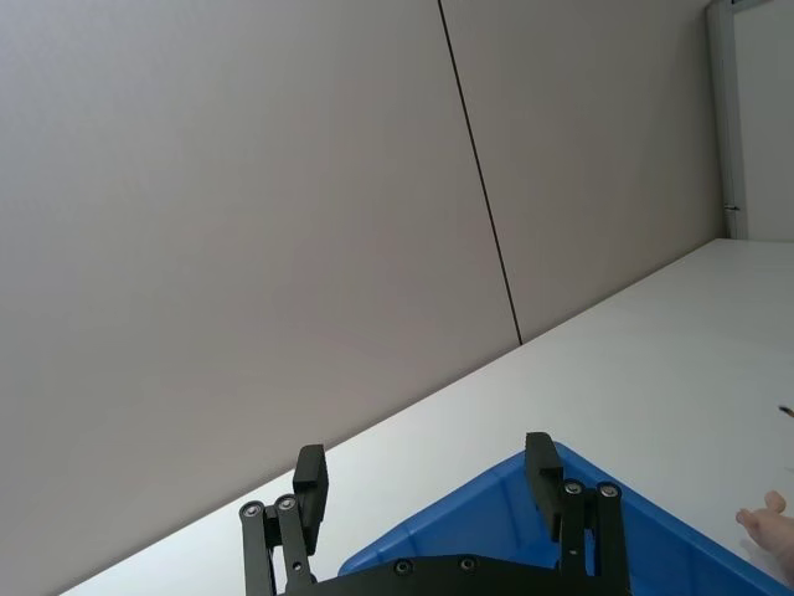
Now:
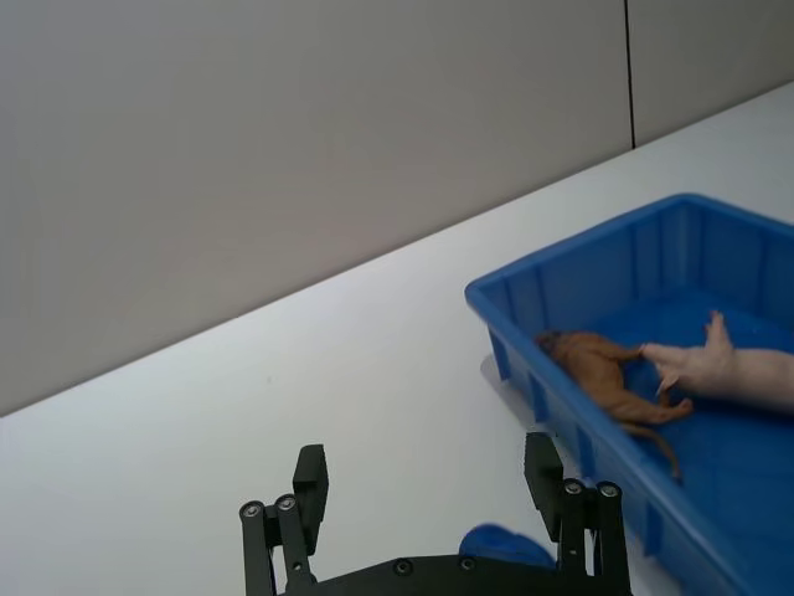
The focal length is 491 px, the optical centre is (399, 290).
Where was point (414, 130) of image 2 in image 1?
[308, 352]
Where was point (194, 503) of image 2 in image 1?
out of view
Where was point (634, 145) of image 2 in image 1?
[521, 342]
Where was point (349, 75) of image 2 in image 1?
[240, 309]
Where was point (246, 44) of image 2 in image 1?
[133, 292]
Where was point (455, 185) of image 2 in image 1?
[353, 397]
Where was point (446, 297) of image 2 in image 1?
[339, 538]
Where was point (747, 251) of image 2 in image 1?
hidden
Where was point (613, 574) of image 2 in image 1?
on the gripper
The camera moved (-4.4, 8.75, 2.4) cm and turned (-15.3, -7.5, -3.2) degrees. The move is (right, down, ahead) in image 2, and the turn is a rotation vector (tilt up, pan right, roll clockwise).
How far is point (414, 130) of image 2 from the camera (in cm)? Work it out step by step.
Match in image 1: (308, 352)
Lens distortion: small
Without the rotation = (308, 352) rotated by (15.3, 7.5, 3.2) degrees = (374, 217)
Shift in y = 217 − 130 = 87 px
Pixels from centre = 217 − 290 = -73 px
Depth = (focal length × move down − pixels from centre × move ahead) / shift = (491 × 8.75 − (-73) × 2.4) / 87 = (4296.25 − (-175.2)) / 87 = 4471.45 / 87 = 51.4 cm
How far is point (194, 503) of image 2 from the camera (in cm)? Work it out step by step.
Match in image 1: out of view, so can't triangulate
Estimated depth ≈ 31.5 cm
